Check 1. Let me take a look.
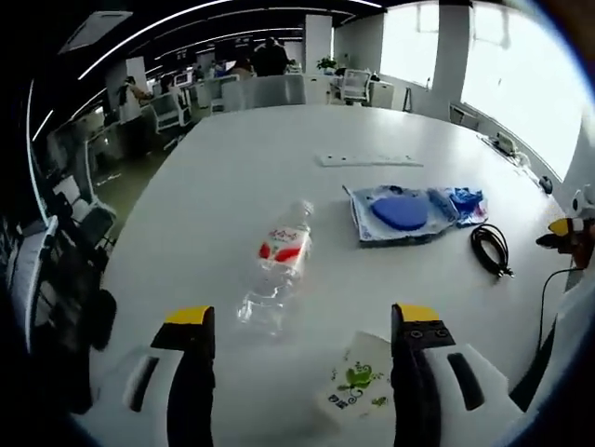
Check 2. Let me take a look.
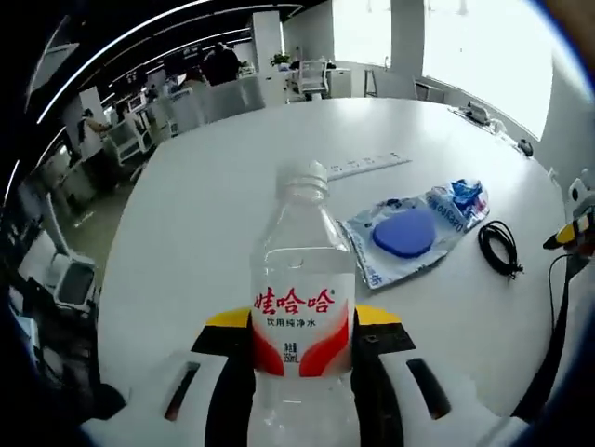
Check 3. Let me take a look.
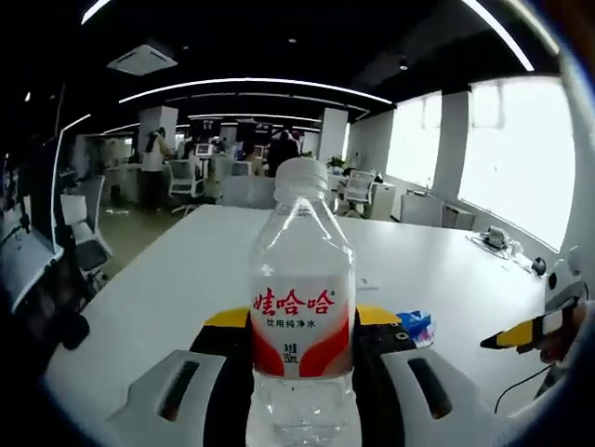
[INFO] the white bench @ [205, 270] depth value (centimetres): 47.4
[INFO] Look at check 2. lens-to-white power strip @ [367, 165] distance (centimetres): 39.4
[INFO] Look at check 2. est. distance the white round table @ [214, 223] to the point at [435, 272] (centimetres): 34.8
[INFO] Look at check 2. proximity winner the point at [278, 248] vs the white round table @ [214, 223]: point at [278, 248]
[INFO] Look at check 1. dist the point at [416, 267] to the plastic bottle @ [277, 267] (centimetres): 19.3
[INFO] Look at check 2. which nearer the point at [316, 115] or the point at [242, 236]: point at [242, 236]
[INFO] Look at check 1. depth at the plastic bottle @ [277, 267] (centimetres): 18.9
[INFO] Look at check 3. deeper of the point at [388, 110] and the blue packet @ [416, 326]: point at [388, 110]
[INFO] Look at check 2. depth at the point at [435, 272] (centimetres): 22.1
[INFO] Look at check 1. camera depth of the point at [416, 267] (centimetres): 24.0
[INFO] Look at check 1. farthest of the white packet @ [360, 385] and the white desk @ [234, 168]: white desk
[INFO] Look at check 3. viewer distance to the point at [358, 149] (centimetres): 579.4
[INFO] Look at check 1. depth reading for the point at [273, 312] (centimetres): 20.4
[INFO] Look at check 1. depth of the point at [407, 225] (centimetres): 28.0
